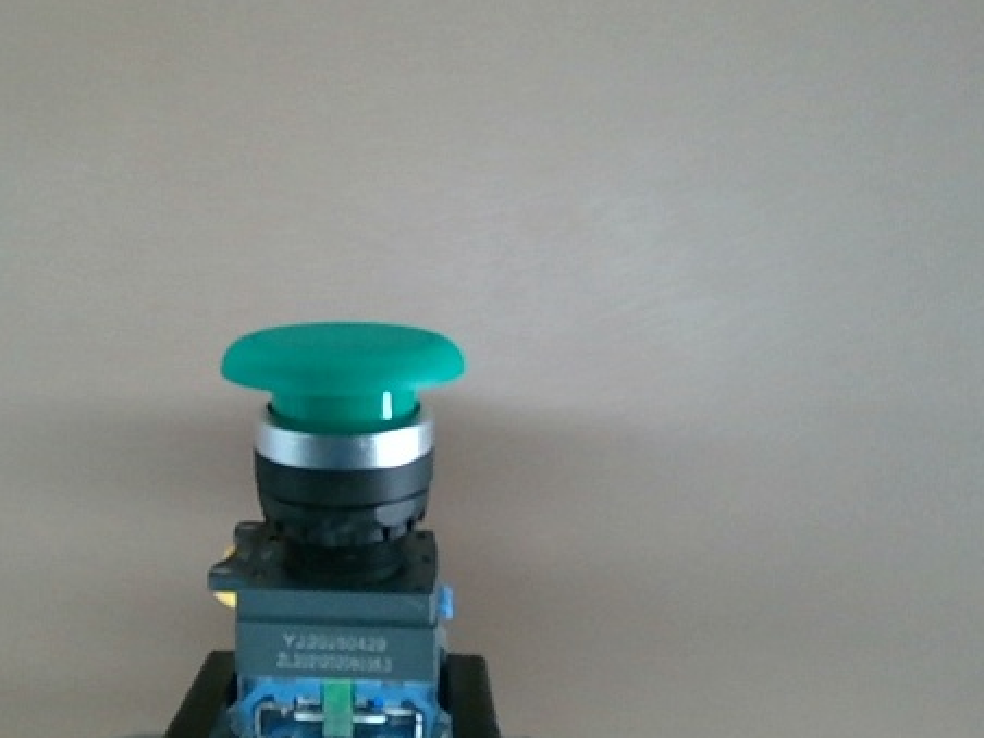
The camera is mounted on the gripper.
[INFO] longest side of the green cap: 1.5 in
